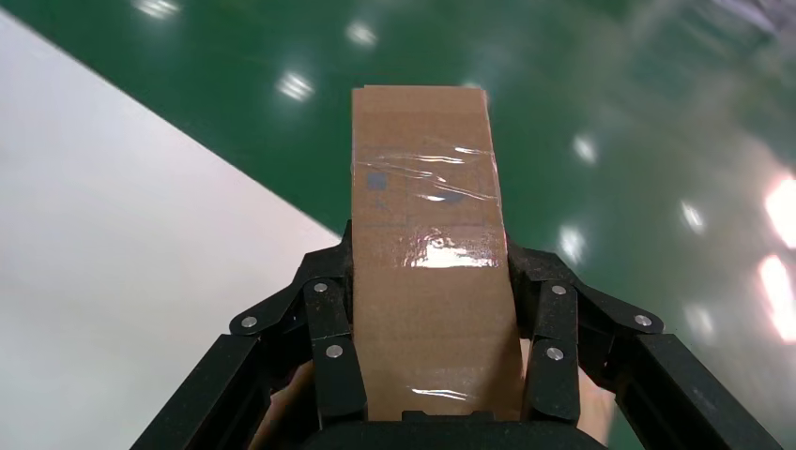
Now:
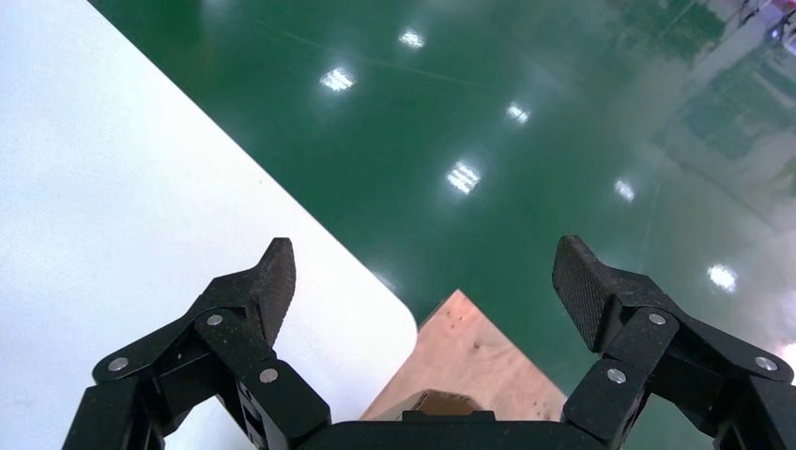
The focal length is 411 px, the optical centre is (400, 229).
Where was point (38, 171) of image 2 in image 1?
[92, 184]
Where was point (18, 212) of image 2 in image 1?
[87, 214]
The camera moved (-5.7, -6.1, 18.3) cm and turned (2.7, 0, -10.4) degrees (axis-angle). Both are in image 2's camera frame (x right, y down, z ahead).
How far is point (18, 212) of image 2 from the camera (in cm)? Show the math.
In image 1: (87, 214)
Lens distortion: small
With the camera's turn undone = (87, 214) rotated by (-2.7, 0, 10.4) degrees = (94, 177)
Shift in x = 94 - 18 = 76 px
Pixels from centre = 94 - 400 = -306 px
Depth = (focal length * move right - pixels from centre * move ahead) / shift = (411 * (-5.7) - (-306) * 18.3) / 76 = (-2342.7 - (-5599.8)) / 76 = 3257.1 / 76 = 42.9 cm
